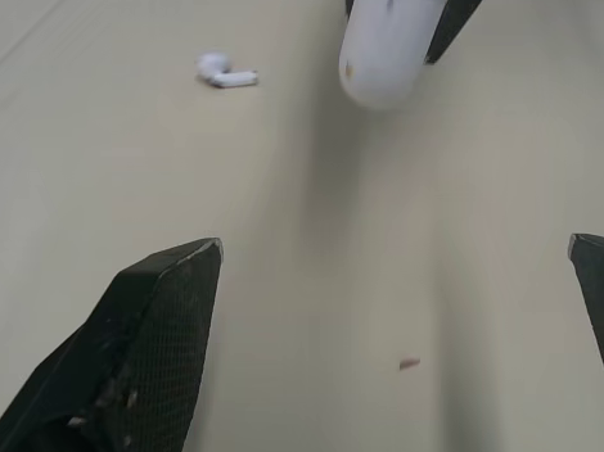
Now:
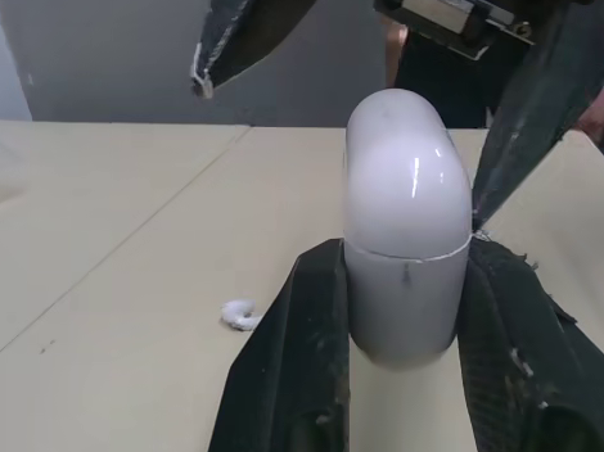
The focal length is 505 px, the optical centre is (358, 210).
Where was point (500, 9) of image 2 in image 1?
out of view
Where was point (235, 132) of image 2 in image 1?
out of view
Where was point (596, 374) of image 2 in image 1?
on the gripper
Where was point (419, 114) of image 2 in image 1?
moved
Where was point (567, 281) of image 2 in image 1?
[601, 62]
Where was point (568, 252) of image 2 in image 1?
out of view
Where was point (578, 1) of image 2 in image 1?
moved
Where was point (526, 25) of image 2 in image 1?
out of view
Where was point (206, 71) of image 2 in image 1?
moved
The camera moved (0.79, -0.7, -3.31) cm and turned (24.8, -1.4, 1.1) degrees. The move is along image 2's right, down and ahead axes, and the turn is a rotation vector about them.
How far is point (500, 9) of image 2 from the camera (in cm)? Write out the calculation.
In image 1: out of view, so can't triangulate
Depth: about 13.6 cm
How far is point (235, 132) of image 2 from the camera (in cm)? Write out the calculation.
In image 1: out of view, so can't triangulate
Depth: about 60.2 cm
